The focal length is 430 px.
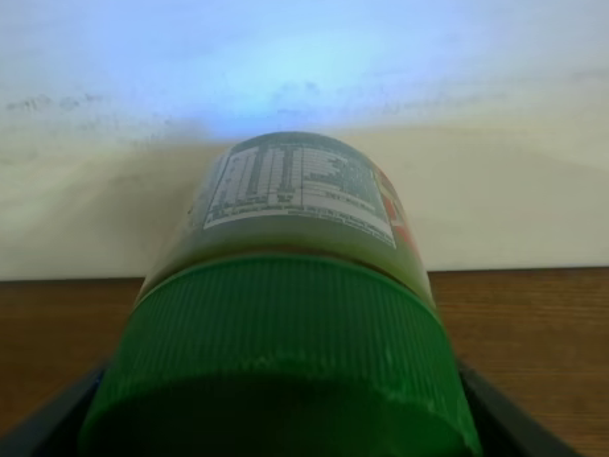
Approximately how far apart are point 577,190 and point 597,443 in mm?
113

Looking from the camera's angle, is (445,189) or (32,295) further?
(32,295)

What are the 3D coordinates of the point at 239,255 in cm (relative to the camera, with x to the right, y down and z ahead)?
(-1.1, 0.5, 7.1)

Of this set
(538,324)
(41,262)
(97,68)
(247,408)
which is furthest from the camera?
(41,262)

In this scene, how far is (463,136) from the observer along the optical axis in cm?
18.9

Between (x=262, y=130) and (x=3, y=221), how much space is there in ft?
0.640

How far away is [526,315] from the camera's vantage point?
0.782 feet

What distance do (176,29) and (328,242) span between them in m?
0.126

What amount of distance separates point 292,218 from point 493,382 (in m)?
0.187

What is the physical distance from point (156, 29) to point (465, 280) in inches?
8.21

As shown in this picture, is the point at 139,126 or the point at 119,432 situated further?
the point at 139,126

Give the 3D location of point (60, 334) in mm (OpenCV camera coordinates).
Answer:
(-168, 73, 282)

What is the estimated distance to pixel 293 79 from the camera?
17.2 centimetres

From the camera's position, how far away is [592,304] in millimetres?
236

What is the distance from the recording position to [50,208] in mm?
249

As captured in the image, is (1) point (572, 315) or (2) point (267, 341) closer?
(2) point (267, 341)

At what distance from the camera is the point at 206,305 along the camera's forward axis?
0.212 ft

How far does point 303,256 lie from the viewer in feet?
0.232

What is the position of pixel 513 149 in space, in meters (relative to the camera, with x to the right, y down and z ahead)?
(0.091, -0.034, 0.193)

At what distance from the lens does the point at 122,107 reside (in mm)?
188

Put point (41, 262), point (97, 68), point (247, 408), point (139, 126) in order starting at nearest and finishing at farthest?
point (247, 408) < point (97, 68) < point (139, 126) < point (41, 262)

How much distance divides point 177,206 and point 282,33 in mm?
119

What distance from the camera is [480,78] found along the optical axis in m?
0.167
